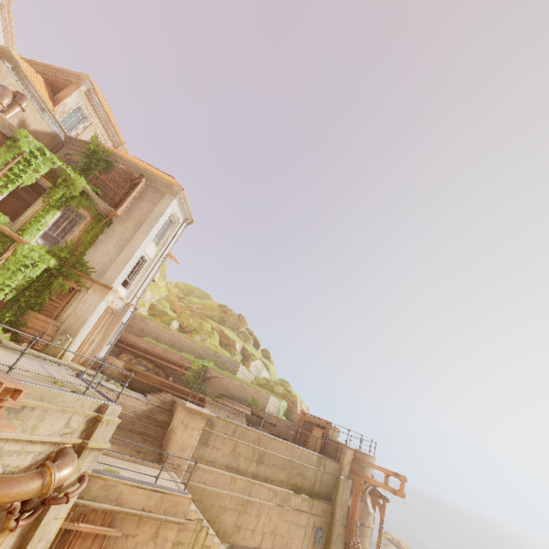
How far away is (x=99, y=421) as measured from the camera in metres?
8.02

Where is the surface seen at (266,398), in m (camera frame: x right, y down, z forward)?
(-0.66, 10.05, 22.25)

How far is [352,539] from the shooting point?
15625 mm

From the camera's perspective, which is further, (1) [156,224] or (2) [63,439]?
(1) [156,224]

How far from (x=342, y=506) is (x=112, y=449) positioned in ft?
44.8

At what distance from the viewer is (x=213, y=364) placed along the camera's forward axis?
2336cm

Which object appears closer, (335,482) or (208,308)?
(335,482)

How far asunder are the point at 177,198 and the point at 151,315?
1183cm

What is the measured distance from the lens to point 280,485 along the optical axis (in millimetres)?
14828

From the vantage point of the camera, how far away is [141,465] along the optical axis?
1088cm

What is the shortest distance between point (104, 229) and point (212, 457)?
1482cm

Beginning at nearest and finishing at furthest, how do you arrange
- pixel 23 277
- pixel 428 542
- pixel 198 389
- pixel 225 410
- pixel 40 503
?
pixel 40 503
pixel 23 277
pixel 225 410
pixel 198 389
pixel 428 542

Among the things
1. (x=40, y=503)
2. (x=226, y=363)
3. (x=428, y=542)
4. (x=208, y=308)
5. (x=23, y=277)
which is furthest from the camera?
(x=428, y=542)

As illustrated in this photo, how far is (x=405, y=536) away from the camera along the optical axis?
51.6 meters

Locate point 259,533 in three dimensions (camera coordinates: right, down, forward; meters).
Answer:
(-0.74, 12.77, 13.51)

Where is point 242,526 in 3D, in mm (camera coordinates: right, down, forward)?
(-1538, 12038, 13125)

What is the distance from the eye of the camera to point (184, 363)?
65.7ft

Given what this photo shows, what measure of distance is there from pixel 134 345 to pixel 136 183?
1165 cm

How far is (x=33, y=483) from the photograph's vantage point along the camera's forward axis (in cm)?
607

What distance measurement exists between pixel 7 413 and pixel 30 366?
14.1 feet

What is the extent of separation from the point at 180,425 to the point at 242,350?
21.2 meters

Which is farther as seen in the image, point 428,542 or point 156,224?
point 428,542

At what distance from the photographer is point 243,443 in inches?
552
